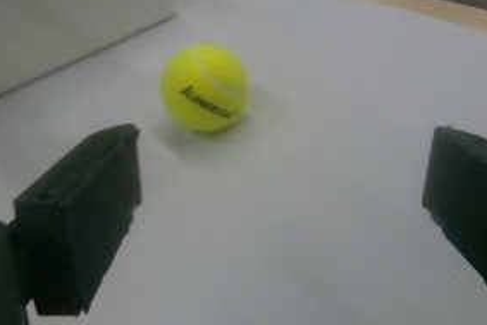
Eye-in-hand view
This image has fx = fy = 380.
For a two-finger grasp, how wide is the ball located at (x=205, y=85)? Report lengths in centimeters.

Approximately 6.4cm.

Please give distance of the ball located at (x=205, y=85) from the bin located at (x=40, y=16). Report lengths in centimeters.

Approximately 20.8cm.

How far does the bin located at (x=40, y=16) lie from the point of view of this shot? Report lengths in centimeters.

Approximately 35.5cm.

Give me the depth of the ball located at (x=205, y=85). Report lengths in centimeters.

Approximately 25.9cm.

